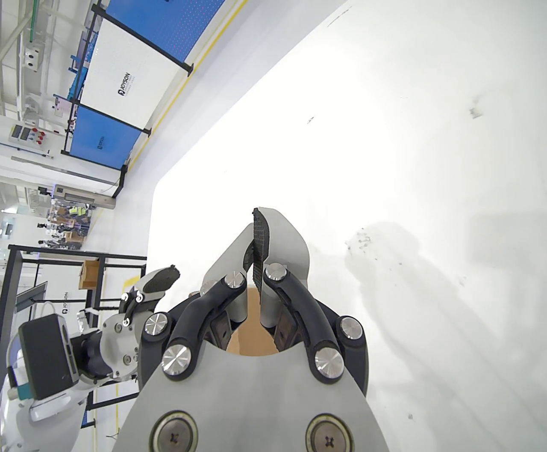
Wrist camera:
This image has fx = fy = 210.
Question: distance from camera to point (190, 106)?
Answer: 224.8 centimeters, roughly.

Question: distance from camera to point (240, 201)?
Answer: 33.0 centimeters, roughly.

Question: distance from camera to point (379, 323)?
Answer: 17.0 centimeters, roughly.

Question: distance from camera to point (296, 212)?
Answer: 25.0 centimeters, roughly.

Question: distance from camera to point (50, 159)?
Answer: 284.1 centimeters, roughly.

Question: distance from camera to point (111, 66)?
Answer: 218.6 centimeters, roughly.

